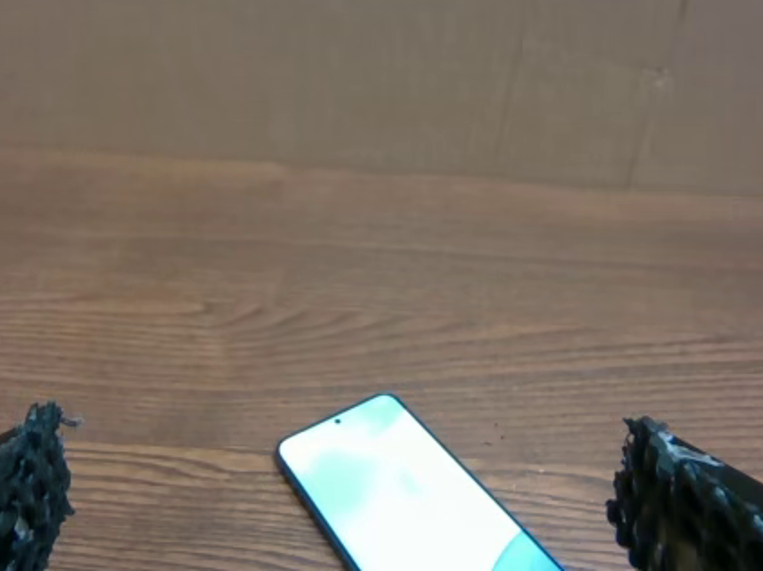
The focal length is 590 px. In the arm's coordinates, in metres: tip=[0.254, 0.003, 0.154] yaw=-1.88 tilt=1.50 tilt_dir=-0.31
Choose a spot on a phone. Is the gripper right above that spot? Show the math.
Phone: at (407, 514)
Going straight down, the gripper lands: below the image
Offset right in the image ≈ 0.039 m
Offset up in the image ≈ 0.104 m
Image right, in the arm's axes = (cos(yaw), sin(yaw)) = (cos(-1.88), sin(-1.88)) = (-0.304, -0.953)
Image up, in the arm's axes = (-sin(yaw), cos(yaw)) = (0.953, -0.304)
Move = offset right × image right + offset up × image up = 0.039 × (-0.304, -0.953) + 0.104 × (0.953, -0.304) = (0.087, -0.069) m
New position = tip + move = (0.254, 0.003) + (0.087, -0.069) = (0.341, -0.066) m
Length of the move = √(0.087² + (-0.069)²) = 0.111 m
Lined up (within 0.02 m)? 0.111 ≥ 0.02, so no
